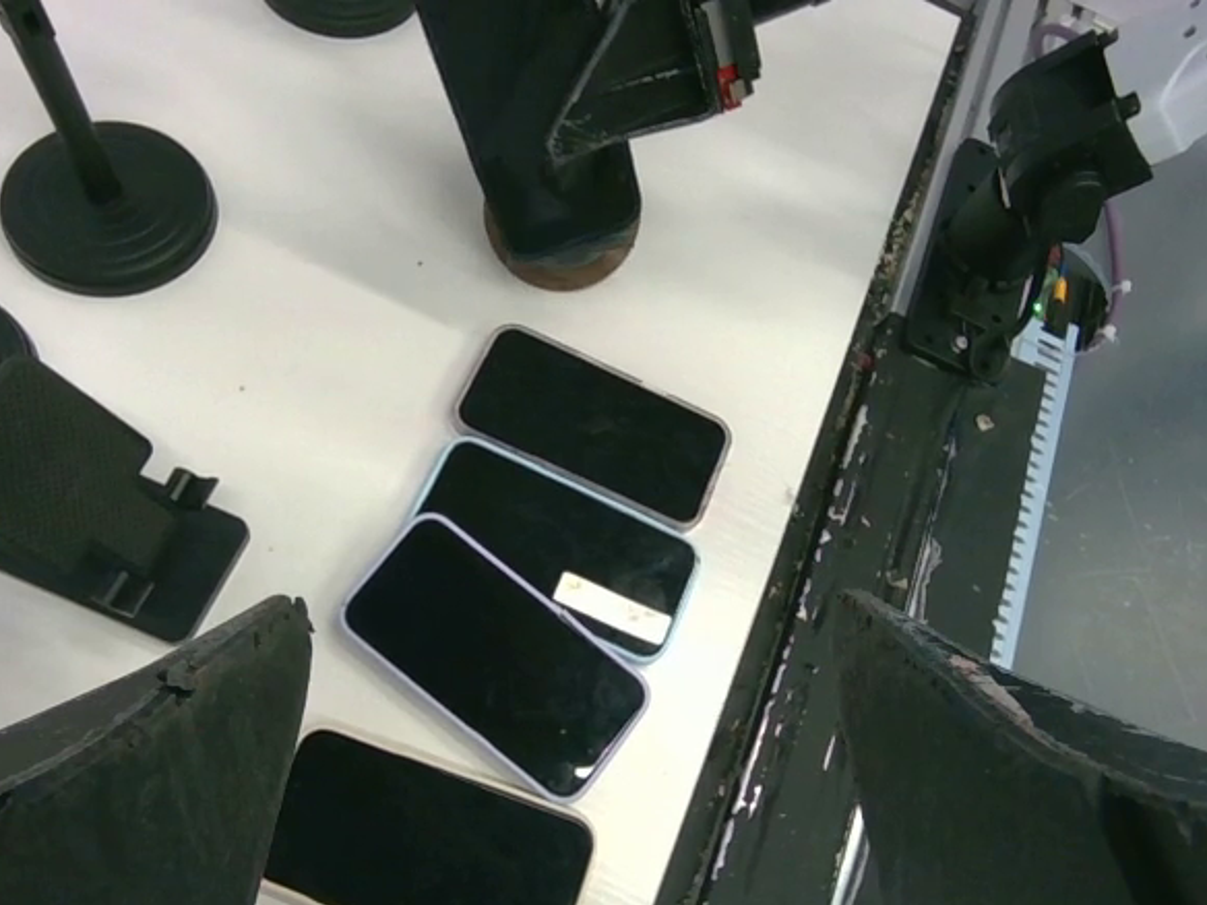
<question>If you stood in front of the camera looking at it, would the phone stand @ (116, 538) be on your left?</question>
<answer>no</answer>
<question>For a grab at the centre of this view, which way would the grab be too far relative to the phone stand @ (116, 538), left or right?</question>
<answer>right</answer>
